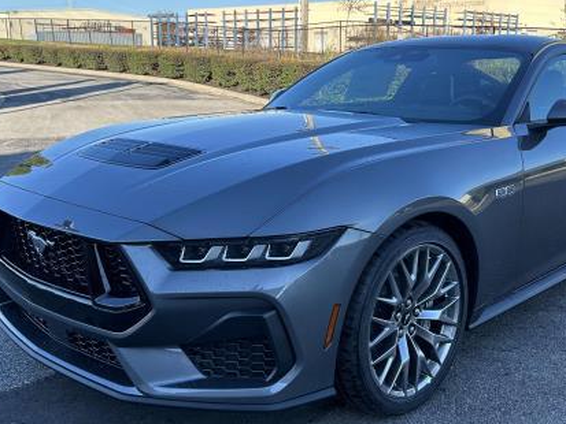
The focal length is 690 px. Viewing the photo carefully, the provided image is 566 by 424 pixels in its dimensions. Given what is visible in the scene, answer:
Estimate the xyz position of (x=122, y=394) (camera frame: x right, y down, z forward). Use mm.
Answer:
(-551, 632, 2418)

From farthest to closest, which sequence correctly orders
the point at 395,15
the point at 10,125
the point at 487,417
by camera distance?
the point at 395,15, the point at 10,125, the point at 487,417

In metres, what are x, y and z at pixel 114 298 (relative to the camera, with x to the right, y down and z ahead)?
(-0.58, 0.30, 2.41)

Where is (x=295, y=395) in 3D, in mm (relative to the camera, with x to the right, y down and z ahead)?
(44, 646, 2415)

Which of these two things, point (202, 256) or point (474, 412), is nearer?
point (202, 256)

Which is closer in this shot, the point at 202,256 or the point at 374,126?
the point at 202,256

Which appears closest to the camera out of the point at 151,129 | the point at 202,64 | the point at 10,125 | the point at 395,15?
the point at 151,129

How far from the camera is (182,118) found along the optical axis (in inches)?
154

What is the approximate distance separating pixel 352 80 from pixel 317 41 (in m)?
31.1

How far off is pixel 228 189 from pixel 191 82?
24353 mm

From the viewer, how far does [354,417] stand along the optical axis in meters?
2.83

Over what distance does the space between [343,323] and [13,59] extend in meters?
43.1

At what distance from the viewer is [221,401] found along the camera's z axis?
236 centimetres

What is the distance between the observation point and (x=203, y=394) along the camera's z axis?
235cm

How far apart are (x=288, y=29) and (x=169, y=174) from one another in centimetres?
2450

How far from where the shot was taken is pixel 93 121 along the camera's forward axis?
47.1 feet

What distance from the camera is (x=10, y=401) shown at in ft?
9.96

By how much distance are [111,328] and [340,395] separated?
36.2 inches

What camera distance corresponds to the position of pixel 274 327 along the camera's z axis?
231 centimetres

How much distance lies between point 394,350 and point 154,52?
28.7 metres

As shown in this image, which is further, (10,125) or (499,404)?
(10,125)

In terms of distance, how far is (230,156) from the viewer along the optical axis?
9.11 feet

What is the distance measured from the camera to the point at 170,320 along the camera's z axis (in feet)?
7.53
